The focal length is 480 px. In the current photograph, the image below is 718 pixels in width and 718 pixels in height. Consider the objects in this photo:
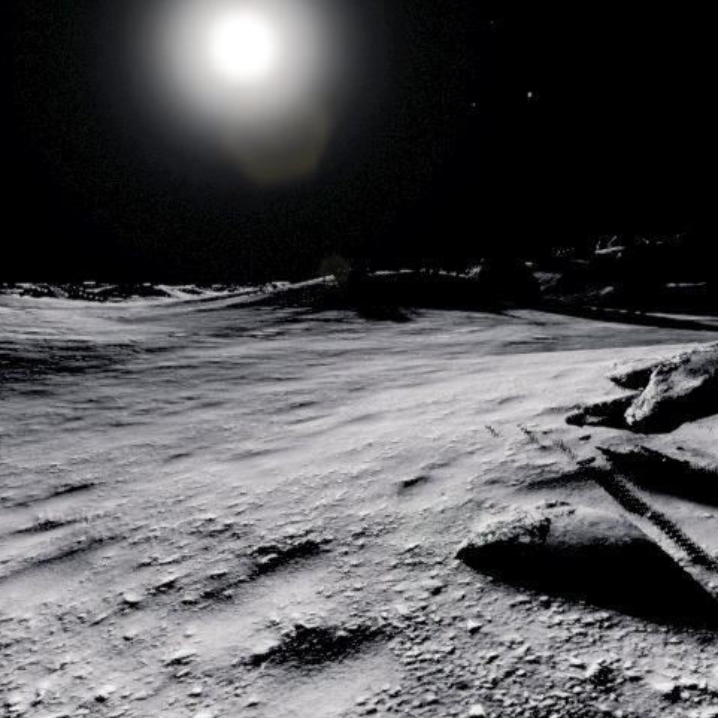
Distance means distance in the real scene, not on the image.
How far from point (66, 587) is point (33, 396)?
9804 millimetres

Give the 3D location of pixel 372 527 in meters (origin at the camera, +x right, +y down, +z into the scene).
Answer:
(0.10, 1.29, 3.75)

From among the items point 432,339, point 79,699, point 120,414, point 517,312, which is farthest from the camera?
point 517,312

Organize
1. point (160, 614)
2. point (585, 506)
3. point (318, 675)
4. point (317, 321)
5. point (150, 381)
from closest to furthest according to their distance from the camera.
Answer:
point (318, 675) → point (160, 614) → point (585, 506) → point (150, 381) → point (317, 321)

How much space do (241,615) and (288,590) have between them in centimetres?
32

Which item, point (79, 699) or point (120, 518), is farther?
point (120, 518)

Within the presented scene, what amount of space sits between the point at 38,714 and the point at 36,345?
60.5 ft

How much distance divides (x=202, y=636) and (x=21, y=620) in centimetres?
155

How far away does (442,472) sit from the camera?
453cm

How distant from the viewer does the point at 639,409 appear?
3.74m

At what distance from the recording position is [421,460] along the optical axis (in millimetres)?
4954

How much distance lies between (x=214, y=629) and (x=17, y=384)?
1325cm

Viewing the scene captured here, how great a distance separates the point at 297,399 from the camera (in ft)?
32.3

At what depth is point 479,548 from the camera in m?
3.04

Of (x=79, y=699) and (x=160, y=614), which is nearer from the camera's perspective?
(x=79, y=699)

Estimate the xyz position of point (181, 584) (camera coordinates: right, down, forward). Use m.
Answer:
(-1.25, 1.59, 3.48)

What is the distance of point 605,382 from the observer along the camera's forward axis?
644 cm

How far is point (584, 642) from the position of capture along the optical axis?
225 centimetres

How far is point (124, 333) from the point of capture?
68.8 ft

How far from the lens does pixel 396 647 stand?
2455 millimetres

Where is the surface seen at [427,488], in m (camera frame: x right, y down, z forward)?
(0.60, 1.13, 4.24)

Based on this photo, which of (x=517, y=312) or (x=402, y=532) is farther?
(x=517, y=312)

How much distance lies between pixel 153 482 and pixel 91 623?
3.14 m
